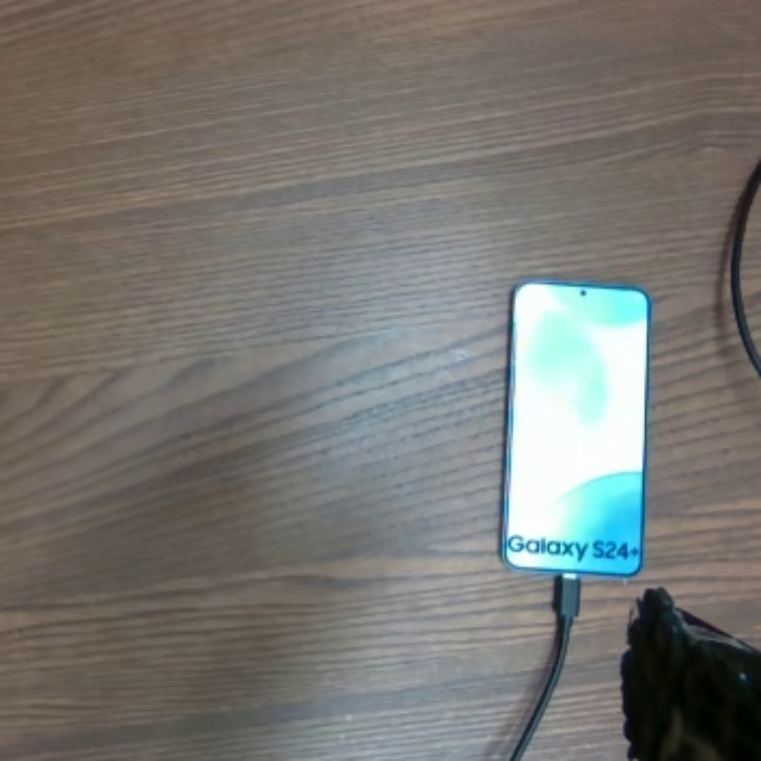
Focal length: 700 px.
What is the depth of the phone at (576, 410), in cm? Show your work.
True span: about 15.8 cm
Edges: (572, 571), (580, 282)
Apparent span = sqrt((580 - 572)^2 + (571 - 282)^2) = 289 px
Depth = focal length * true span / apparent span = 700 * 15.8 / 289 = 38.3 cm
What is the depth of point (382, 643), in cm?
38.0
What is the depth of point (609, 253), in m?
0.40
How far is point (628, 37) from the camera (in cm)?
41.0
